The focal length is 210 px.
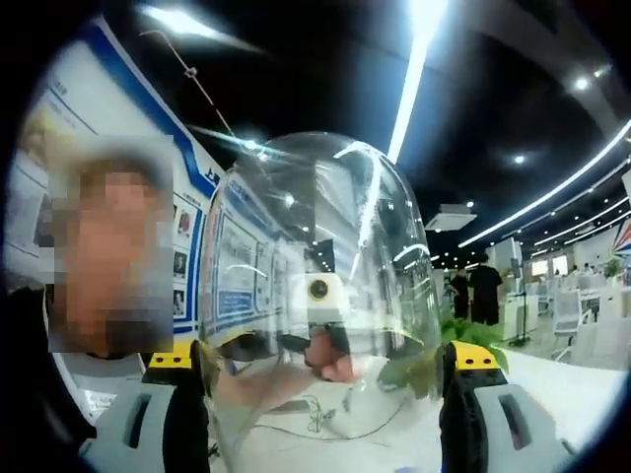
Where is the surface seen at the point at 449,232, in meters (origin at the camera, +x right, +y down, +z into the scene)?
(2.716, -0.219, 3.975)

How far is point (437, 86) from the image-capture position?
1.339 metres

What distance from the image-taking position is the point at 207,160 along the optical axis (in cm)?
188.6

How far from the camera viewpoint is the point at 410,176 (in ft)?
9.134

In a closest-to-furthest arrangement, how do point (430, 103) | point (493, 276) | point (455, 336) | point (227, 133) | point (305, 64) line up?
point (455, 336)
point (305, 64)
point (430, 103)
point (227, 133)
point (493, 276)

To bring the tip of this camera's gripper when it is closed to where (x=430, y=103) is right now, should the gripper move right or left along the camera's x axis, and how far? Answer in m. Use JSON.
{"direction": "right", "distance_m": 1.059}

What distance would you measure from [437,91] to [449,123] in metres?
0.467

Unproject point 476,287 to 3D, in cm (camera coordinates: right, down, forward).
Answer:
(257.9, 76.5, 279.4)

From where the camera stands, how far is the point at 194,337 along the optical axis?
1602 mm

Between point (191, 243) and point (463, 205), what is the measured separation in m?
4.093

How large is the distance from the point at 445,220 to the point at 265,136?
131.57 inches

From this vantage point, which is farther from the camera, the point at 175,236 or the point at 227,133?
the point at 227,133

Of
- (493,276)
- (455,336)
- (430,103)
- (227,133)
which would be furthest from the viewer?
(493,276)

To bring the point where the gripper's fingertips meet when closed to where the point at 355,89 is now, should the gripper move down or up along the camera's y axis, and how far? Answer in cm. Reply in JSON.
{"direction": "up", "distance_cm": 149.9}

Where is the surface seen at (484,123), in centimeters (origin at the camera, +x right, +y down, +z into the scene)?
(179.5, -132.8, 153.1)

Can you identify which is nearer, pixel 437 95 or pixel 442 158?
pixel 437 95

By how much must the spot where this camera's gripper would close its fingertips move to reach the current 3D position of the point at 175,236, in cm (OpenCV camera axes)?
(-130.5, -10.8, 135.1)

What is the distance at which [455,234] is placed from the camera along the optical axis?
3970mm

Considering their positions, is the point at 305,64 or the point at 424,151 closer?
the point at 305,64

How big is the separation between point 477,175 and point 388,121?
5.466 ft

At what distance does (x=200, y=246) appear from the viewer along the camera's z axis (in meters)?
1.865

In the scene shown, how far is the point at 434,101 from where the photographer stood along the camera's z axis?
152.6 centimetres

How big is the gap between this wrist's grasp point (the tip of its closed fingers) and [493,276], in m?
3.737

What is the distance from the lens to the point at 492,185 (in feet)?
7.952

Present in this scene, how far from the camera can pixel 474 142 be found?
1.839 metres

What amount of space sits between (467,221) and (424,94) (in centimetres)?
276.4

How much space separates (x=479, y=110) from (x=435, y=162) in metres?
1.027
